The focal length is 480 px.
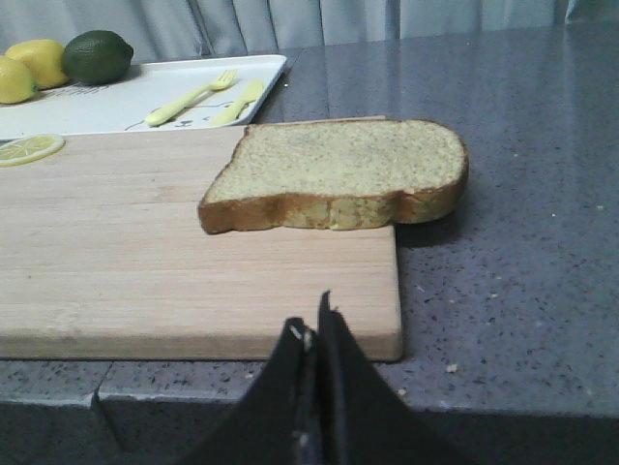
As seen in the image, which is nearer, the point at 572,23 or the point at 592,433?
the point at 592,433

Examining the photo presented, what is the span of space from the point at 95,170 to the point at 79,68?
1.068 feet

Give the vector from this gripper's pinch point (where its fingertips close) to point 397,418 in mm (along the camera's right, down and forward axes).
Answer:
(11, -3, -45)

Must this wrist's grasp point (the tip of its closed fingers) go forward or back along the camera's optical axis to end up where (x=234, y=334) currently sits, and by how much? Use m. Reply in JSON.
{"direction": "forward", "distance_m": 0.076}

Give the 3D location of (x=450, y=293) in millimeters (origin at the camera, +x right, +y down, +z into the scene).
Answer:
(67, 33, 222)

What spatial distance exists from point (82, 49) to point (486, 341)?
23.33 inches

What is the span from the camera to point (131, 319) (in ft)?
0.676

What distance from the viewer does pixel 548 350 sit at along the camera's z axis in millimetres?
188

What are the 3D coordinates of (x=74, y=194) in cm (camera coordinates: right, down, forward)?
(-15.4, -1.8, 31.9)

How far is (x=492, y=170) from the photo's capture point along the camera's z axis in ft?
1.055

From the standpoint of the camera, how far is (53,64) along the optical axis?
0.623m

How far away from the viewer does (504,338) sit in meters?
0.195

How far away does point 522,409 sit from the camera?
0.167 metres

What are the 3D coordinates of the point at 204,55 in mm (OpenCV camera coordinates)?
(-160, -260, 752)

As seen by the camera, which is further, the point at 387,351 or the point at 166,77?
the point at 166,77

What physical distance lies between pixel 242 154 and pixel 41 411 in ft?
0.578

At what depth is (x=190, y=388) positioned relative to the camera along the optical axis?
18.9 centimetres

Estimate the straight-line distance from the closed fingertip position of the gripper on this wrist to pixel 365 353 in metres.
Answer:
0.078

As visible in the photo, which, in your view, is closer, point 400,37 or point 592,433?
point 592,433

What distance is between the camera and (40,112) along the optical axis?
54.6 centimetres

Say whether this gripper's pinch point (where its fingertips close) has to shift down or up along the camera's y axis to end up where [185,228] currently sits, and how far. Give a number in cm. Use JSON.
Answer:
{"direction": "up", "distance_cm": 2.8}

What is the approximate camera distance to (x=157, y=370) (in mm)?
199

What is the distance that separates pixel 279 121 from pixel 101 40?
0.301 meters

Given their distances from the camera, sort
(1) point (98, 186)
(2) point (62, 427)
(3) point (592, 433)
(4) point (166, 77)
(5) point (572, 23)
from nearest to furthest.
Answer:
(3) point (592, 433)
(2) point (62, 427)
(1) point (98, 186)
(4) point (166, 77)
(5) point (572, 23)

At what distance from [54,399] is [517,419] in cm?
17.6

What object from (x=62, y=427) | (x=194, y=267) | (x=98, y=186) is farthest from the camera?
(x=98, y=186)

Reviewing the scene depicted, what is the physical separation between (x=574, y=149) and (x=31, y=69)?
0.619m
